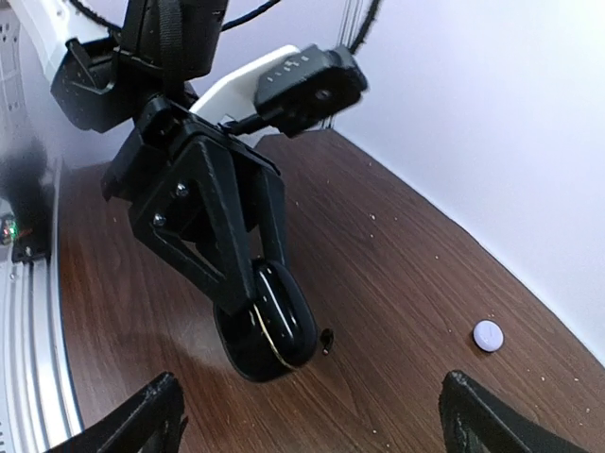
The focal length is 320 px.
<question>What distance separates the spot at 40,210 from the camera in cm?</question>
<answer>41.1 centimeters</answer>
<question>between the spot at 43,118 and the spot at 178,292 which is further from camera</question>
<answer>The spot at 43,118</answer>
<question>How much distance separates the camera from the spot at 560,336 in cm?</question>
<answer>42.2 centimeters</answer>
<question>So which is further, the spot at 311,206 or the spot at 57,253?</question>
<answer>The spot at 311,206</answer>
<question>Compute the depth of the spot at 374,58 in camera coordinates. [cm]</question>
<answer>72.5 centimeters</answer>
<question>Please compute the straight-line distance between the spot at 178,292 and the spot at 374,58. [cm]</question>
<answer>70.0 centimeters</answer>
